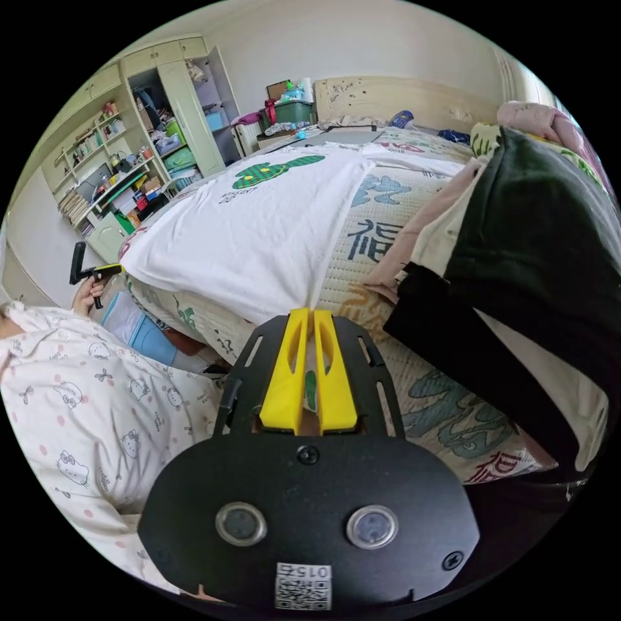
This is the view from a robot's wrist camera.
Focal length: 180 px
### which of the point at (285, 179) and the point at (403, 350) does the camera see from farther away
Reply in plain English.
The point at (285, 179) is deeper.

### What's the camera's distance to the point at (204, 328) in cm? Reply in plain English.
Maybe 32.9 cm.

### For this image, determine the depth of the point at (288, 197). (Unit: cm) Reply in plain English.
I'd estimate 33.5 cm.

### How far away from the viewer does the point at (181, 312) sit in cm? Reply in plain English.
Approximately 38.3 cm.

